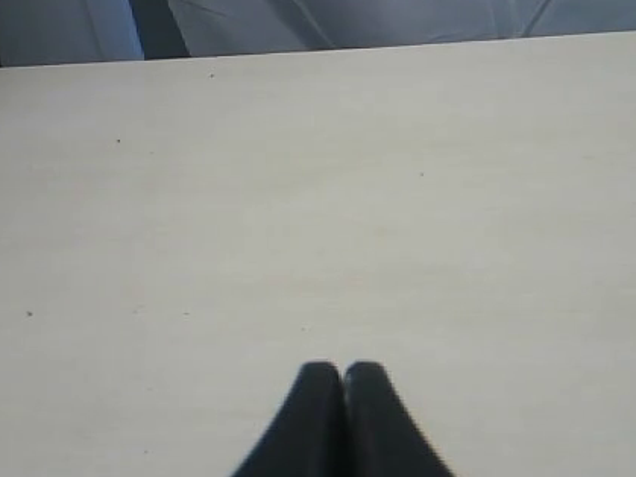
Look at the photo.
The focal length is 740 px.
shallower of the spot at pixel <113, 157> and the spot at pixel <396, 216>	The spot at pixel <396, 216>.
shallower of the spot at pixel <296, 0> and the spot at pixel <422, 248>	The spot at pixel <422, 248>.
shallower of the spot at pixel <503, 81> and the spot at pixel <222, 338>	The spot at pixel <222, 338>.
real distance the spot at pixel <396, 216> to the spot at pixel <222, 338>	13.6 centimetres.
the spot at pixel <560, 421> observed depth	31.9 centimetres.
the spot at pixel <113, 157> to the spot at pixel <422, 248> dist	25.8 centimetres.
